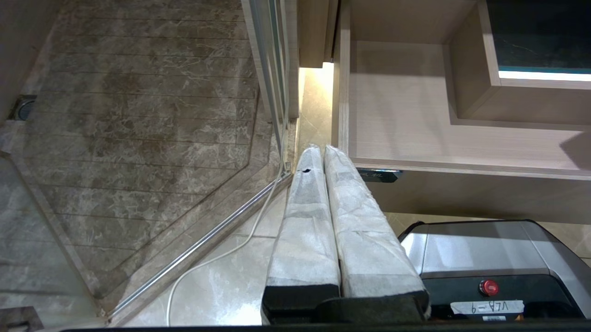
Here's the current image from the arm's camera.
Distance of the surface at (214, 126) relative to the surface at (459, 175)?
0.620 meters

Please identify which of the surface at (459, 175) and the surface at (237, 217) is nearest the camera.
the surface at (459, 175)

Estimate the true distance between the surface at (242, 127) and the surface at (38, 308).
0.590 meters

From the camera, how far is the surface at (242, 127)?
0.813 meters

